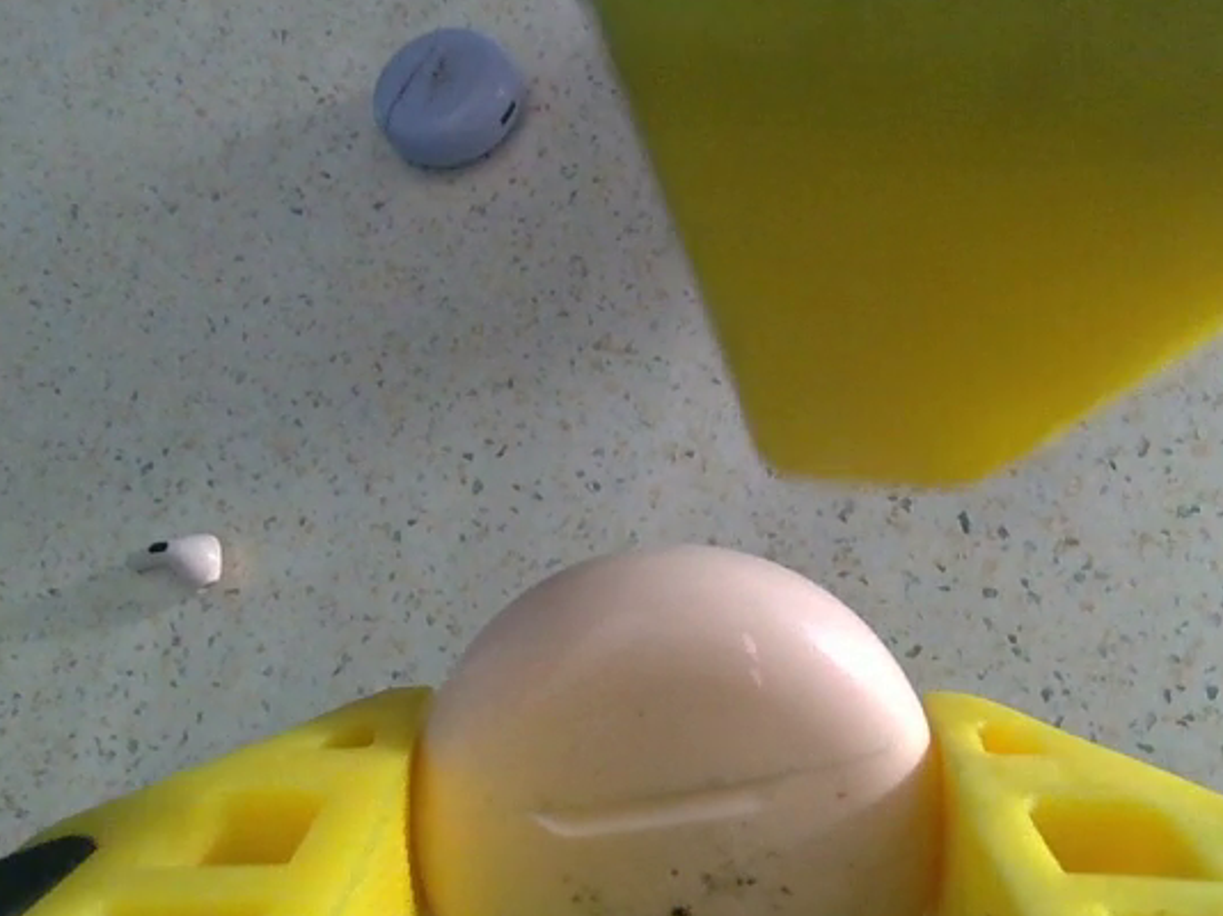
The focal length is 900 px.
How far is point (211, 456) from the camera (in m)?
0.275
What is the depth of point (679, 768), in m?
0.073
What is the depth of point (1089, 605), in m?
0.205
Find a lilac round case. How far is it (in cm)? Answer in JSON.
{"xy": [447, 97], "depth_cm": 28.3}
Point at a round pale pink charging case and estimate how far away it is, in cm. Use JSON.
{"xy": [676, 770], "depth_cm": 7.3}
